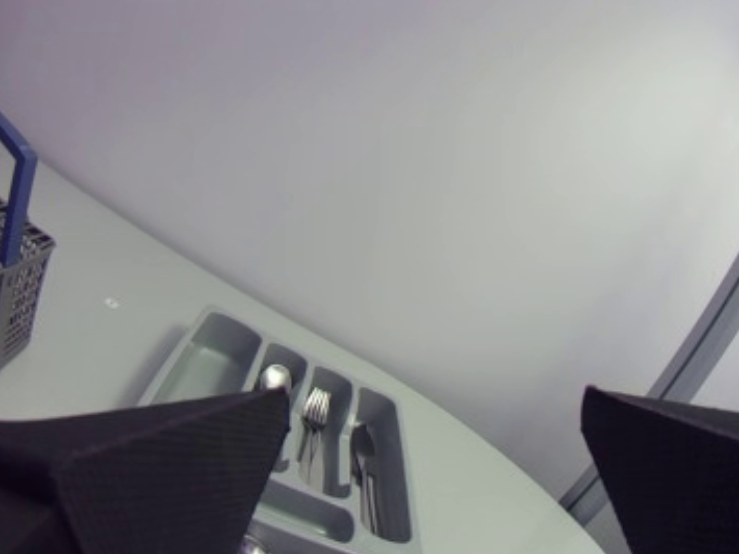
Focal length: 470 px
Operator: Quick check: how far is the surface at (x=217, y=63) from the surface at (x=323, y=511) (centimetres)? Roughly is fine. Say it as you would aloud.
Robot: Seventy centimetres.
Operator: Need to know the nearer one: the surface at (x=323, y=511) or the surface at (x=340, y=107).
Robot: The surface at (x=323, y=511).
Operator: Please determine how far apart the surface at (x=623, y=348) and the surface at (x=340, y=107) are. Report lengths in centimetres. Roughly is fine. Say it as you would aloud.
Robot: Seventy-two centimetres.
